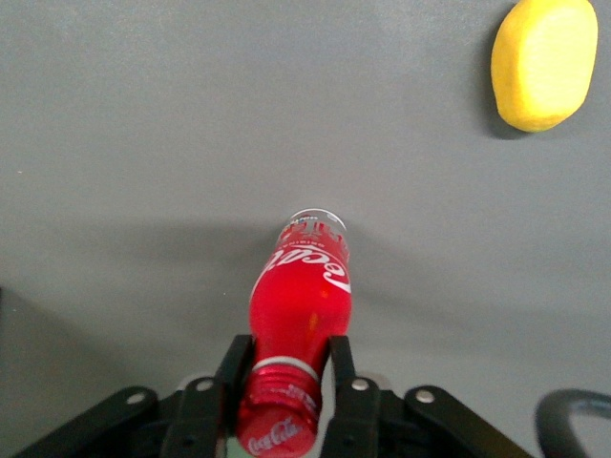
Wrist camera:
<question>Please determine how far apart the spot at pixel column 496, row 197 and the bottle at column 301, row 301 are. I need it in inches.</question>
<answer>Around 7.9 inches.</answer>
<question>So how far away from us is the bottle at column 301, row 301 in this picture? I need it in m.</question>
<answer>The camera is 0.149 meters from the bottle at column 301, row 301.</answer>
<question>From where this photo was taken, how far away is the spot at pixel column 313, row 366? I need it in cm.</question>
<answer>The camera is 12.9 centimeters from the spot at pixel column 313, row 366.</answer>
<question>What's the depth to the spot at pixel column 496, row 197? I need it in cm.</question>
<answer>Roughly 27.7 centimeters from the viewpoint.</answer>
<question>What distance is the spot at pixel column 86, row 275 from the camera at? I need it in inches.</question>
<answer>Roughly 12.2 inches.</answer>
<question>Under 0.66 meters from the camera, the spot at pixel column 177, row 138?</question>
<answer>yes</answer>
